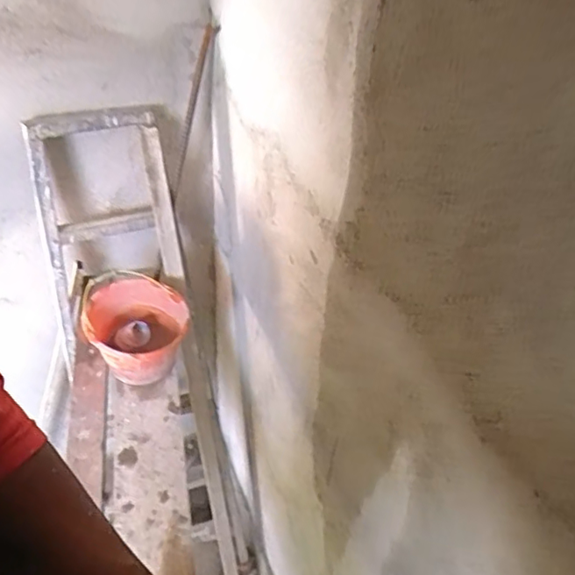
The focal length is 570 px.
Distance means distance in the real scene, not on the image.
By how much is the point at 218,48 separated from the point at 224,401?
4.705 ft

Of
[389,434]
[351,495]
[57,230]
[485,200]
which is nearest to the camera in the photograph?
[485,200]

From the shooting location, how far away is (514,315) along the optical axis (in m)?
0.651

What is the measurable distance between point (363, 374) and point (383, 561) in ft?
1.395

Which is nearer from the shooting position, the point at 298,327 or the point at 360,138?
the point at 360,138

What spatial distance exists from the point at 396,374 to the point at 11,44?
1.205 metres

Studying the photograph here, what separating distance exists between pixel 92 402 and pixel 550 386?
4.236ft

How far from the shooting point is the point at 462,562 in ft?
2.862

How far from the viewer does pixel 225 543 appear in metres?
2.379

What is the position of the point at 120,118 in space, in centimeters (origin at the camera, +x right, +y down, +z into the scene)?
(-45.4, -45.8, 155.4)

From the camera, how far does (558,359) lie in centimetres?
61.0

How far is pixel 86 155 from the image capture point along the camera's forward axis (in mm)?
1707

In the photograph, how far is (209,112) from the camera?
1.645m

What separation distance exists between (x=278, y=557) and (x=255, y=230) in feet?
5.074

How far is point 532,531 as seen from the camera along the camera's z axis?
707 millimetres

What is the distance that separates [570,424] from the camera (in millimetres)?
614

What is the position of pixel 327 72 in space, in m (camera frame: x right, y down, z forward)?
(0.067, -0.362, 0.963)

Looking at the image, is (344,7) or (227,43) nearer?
(344,7)

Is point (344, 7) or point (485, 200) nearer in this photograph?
point (485, 200)

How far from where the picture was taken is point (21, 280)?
1.780m

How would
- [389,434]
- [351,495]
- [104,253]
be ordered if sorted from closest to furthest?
[389,434] < [351,495] < [104,253]

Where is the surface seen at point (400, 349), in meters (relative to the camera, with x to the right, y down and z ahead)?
(0.184, 0.101, 0.932)

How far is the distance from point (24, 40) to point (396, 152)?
1056mm
